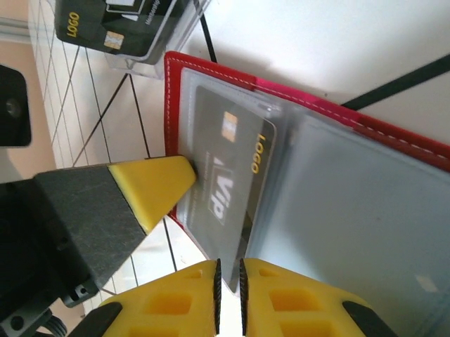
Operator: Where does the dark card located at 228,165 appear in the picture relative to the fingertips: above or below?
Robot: In the picture, the dark card located at 228,165 is above the fingertips.
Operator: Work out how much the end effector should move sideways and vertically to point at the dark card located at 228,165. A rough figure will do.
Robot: Translate 0 cm left and 2 cm up.
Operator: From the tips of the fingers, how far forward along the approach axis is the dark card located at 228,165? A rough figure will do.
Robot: 4 cm along the approach axis.
